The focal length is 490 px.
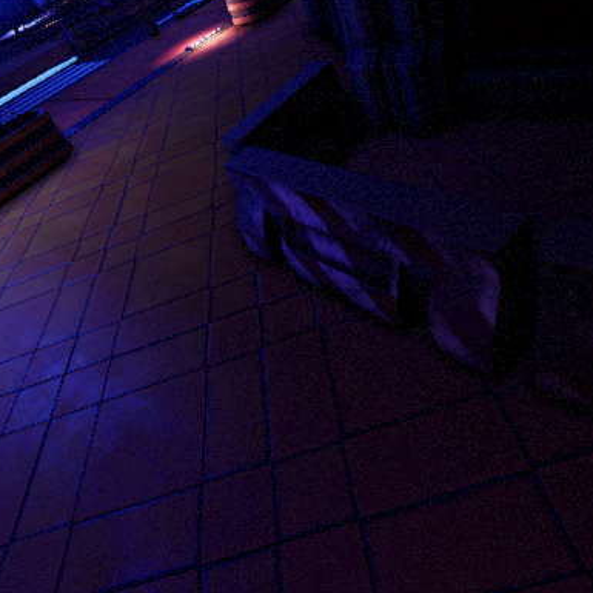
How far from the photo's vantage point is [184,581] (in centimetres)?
276

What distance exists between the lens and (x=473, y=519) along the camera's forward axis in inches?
96.8

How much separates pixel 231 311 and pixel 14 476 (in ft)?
6.25

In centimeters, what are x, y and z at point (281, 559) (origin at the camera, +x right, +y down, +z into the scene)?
(-8, 130, 265)

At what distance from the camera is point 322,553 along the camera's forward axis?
8.53 ft

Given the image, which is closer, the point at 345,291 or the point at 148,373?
the point at 345,291

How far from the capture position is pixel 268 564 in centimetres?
266

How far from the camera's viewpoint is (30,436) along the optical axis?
3.90 m

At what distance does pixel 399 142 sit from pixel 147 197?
126 inches

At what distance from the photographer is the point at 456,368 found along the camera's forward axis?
301 cm

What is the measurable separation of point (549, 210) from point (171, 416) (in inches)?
122

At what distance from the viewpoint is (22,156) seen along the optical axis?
768cm

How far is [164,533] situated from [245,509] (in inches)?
19.7

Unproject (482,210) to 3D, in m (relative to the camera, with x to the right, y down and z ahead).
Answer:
(0.98, -0.46, 2.55)

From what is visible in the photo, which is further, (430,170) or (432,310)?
(430,170)

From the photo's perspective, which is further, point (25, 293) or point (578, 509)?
point (25, 293)

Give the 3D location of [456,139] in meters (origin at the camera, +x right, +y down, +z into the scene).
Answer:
(1.56, -1.54, 4.64)

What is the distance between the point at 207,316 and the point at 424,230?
7.04 ft

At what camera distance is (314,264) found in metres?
3.63

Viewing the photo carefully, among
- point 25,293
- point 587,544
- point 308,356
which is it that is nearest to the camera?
point 587,544

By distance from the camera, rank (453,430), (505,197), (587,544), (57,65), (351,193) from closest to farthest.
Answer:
(587,544) → (453,430) → (351,193) → (505,197) → (57,65)

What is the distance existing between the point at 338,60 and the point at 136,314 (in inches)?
200

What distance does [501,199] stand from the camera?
385 cm
